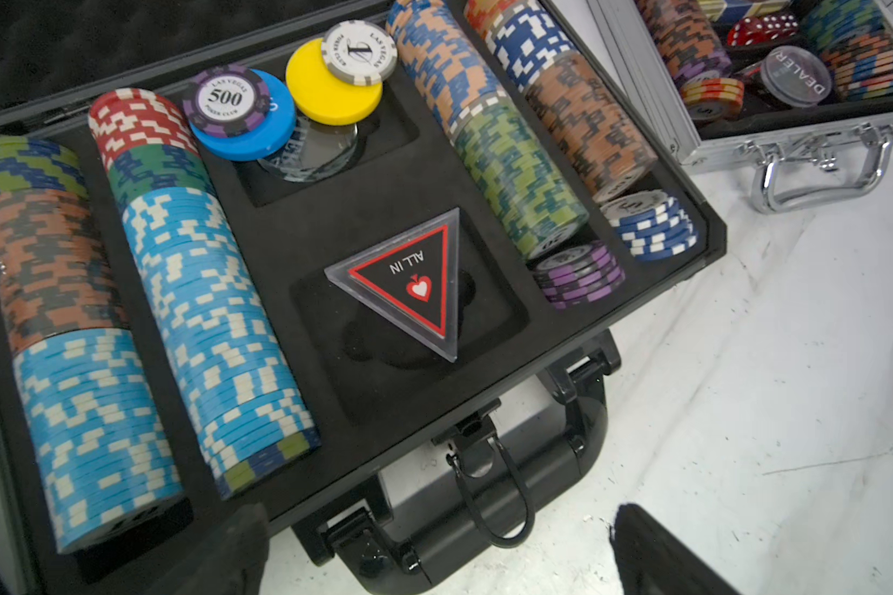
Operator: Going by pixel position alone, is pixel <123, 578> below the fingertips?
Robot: yes
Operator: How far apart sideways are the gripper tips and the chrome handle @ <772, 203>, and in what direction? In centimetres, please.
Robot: right 23.8
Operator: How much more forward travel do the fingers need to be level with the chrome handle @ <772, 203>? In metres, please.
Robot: 0.192
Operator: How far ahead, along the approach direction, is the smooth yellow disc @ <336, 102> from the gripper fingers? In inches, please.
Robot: 5.8
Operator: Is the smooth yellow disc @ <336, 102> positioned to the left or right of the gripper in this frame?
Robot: left
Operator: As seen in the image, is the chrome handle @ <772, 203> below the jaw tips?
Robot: no
